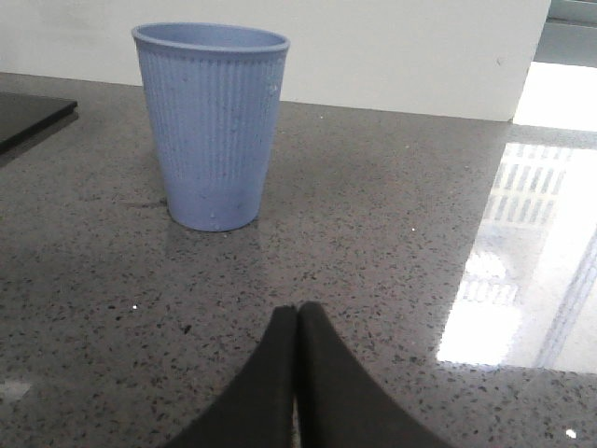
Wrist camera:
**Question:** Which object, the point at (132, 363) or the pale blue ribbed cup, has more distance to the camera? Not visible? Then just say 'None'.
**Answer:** The pale blue ribbed cup is further.

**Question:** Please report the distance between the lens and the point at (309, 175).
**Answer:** 36.2 cm.

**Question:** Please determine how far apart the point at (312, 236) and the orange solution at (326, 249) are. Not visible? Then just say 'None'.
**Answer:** None

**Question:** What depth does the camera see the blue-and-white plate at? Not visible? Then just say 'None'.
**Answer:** None

